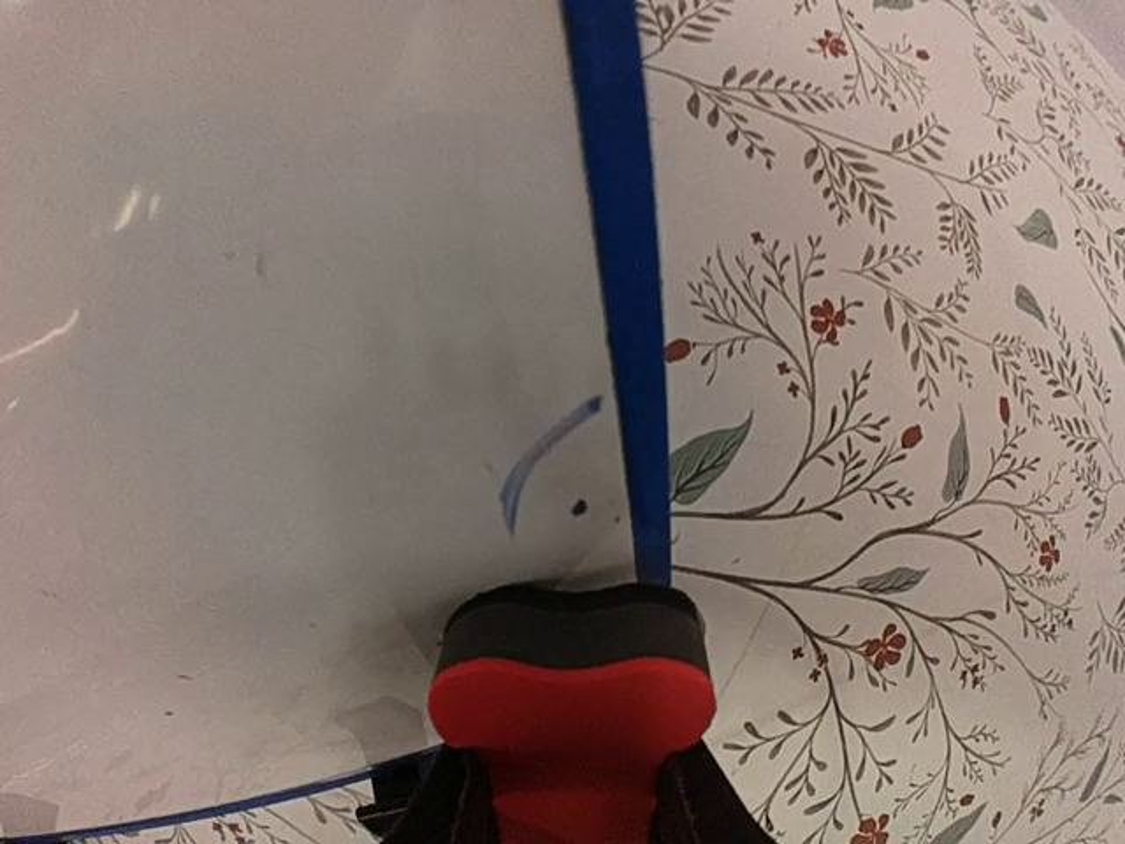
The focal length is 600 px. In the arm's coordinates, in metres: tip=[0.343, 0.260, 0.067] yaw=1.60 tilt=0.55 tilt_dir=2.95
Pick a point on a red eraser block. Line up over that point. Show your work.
Red eraser block: pixel (572, 695)
Spot straight below the gripper: (573, 725)
Gap right in the image ≈ -0.003 m
Gap up in the image ≈ 0.015 m
Image right, in the arm's axes = (cos(yaw), sin(yaw)) = (cos(1.60), sin(1.60)) = (-0.029, 1.000)
Image up, in the arm's axes = (-sin(yaw), cos(yaw)) = (-1.000, -0.029)
Move = gap right × image right + gap up × image up = -0.003 × (-0.029, 1.000) + 0.015 × (-1.000, -0.029) = (-0.015, -0.003) m
Target = tip + move = (0.343, 0.260) + (-0.015, -0.003) = (0.328, 0.257) m
Length of the move = √((-0.015)² + (-0.003)²) = 0.015 m
Lined up before moving (within 0.02 m)? 0.015 < 0.02, so yes
